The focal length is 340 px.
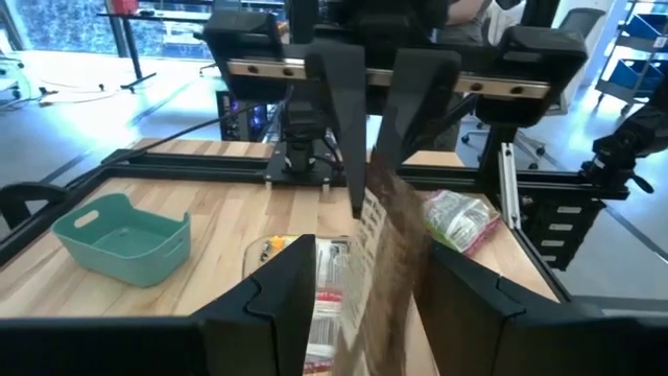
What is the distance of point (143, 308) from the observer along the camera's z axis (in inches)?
15.36

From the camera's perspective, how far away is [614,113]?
12.819 ft

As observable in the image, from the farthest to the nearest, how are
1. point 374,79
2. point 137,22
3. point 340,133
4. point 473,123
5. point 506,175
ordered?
1. point 137,22
2. point 473,123
3. point 506,175
4. point 374,79
5. point 340,133

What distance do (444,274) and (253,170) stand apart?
608 millimetres

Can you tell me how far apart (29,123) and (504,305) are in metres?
4.161

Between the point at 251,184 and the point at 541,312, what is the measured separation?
0.620m

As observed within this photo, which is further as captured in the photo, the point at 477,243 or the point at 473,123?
the point at 473,123

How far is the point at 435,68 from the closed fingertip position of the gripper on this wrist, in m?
0.094

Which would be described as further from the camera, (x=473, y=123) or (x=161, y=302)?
(x=473, y=123)

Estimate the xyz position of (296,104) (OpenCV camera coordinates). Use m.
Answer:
(-0.064, -0.141, 0.555)

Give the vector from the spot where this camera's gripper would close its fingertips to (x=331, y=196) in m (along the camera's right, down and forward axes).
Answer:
(-0.019, -0.009, 0.513)

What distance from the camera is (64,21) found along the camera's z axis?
4.141 meters

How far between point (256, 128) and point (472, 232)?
1.896 meters

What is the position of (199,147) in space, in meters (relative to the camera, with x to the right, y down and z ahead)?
(-0.304, -0.097, 0.754)

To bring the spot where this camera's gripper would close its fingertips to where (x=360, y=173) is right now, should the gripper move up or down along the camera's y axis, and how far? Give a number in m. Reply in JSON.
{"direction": "up", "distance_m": 0.027}

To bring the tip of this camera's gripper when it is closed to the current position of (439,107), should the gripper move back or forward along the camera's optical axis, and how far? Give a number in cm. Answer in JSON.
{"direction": "forward", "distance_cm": 6.1}

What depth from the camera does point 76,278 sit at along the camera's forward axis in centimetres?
42.3

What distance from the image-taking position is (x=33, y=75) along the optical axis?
4.011 meters

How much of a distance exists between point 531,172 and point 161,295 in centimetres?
70.7

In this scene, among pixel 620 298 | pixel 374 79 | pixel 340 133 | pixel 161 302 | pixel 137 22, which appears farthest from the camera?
pixel 137 22

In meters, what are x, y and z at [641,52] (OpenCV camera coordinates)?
(3.303, -1.498, 3.623)

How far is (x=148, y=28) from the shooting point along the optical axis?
4281 millimetres

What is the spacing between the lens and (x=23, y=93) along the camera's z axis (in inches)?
141.18

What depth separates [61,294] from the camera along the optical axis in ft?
1.317

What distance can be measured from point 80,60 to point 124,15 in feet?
4.666

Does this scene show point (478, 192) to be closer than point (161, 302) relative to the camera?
No

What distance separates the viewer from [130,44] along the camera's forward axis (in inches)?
164.92
